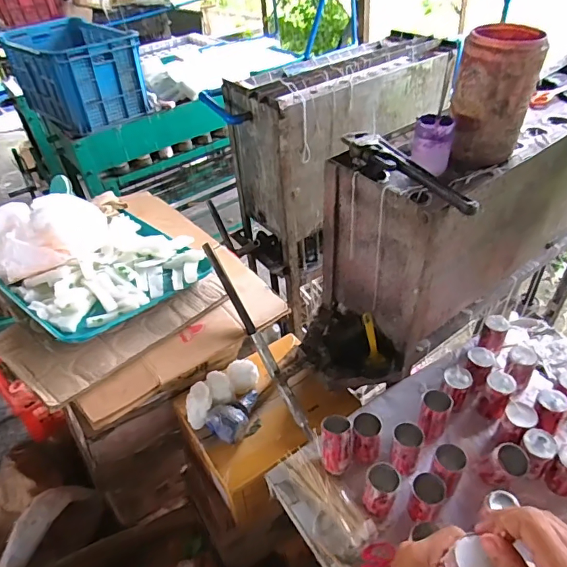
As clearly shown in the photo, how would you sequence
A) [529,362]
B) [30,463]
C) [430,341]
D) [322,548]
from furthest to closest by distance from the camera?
[30,463], [430,341], [529,362], [322,548]

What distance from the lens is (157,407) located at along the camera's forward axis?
100.6cm

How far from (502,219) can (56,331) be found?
858 mm

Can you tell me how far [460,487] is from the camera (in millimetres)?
809

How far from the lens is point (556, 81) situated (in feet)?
3.523

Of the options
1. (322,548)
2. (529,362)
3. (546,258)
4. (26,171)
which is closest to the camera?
(322,548)

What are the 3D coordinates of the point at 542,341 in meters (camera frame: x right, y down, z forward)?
(0.684, 0.154, 1.188)

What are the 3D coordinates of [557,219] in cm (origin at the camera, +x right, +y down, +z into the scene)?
(65.8, -15.4, 108.0)

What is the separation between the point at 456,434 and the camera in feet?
2.874

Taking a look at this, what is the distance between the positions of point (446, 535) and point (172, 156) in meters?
1.746

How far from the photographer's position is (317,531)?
763mm

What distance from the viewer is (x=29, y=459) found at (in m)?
1.389

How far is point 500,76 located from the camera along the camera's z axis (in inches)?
28.25

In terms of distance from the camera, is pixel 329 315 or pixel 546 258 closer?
pixel 329 315

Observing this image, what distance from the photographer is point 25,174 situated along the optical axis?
2390mm

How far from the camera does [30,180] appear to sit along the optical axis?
237.6 centimetres

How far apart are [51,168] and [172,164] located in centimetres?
75.7

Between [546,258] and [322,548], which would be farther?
[546,258]

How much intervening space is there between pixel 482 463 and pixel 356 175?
0.568 meters

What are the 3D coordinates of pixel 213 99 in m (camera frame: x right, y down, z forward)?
(-0.214, -0.560, 1.372)

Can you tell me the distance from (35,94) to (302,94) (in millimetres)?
1101

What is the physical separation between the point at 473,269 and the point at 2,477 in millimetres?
1392

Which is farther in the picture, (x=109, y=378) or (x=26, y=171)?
(x=26, y=171)
